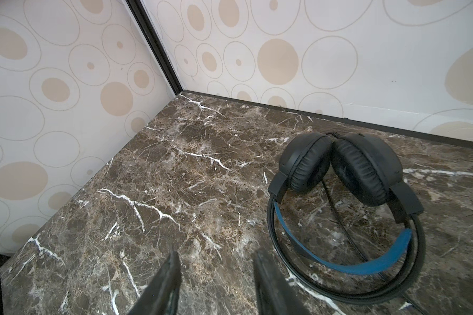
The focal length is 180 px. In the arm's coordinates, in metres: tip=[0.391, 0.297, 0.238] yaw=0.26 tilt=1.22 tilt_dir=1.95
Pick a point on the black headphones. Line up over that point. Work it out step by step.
Black headphones: pixel (366, 162)
Spot straight below the gripper: (264, 302)
Offset right in the image ~ 0.164 m
Offset up in the image ~ 0.124 m
Image right, in the arm's axes = (cos(yaw), sin(yaw)) = (cos(0.26), sin(0.26)) = (0.966, 0.257)
Image up, in the arm's axes = (-sin(yaw), cos(yaw)) = (-0.257, 0.966)
Move = offset right * image right + offset up * image up = 0.164 * (0.966, 0.257) + 0.124 * (-0.257, 0.966) = (0.127, 0.162) m
New position = tip + move = (0.391, 0.297) + (0.127, 0.162) = (0.518, 0.459) m
Distance to move = sqrt(0.127**2 + 0.162**2) = 0.206 m
Lined up before moving (within 0.02 m)? 0.206 >= 0.02, so no
